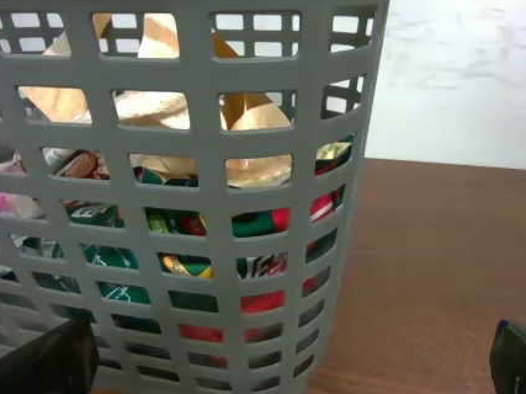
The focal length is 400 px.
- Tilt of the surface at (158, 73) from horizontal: 87 degrees
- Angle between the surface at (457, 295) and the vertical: 90 degrees
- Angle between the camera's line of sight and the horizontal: 29 degrees
